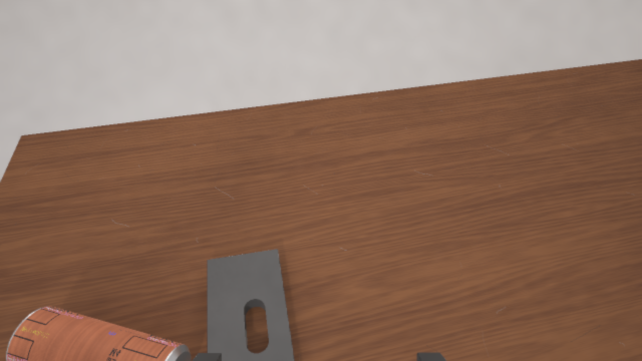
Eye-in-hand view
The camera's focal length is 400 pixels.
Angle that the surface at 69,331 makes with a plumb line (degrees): 78
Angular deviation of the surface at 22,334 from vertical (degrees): 76
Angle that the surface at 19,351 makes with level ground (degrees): 40
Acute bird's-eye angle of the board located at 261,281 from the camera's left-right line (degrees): 79
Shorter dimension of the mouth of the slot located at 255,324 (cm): 2.0
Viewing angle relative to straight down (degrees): 45
